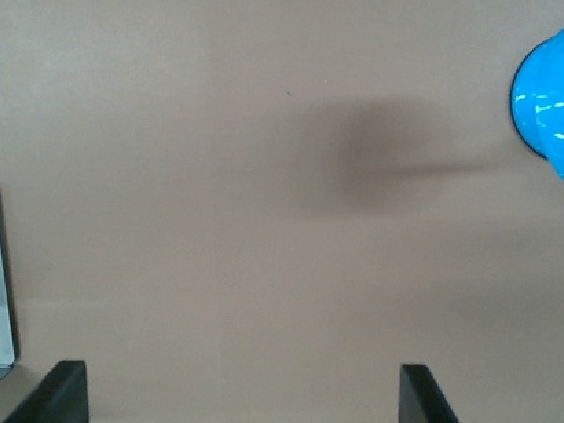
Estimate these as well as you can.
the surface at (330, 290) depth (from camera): 60.5 centimetres
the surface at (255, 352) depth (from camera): 61.7 centimetres
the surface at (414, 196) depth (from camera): 58.7 centimetres
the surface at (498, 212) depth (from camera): 59.0 centimetres
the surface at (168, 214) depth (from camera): 59.0 centimetres
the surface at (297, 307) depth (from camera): 60.8 centimetres
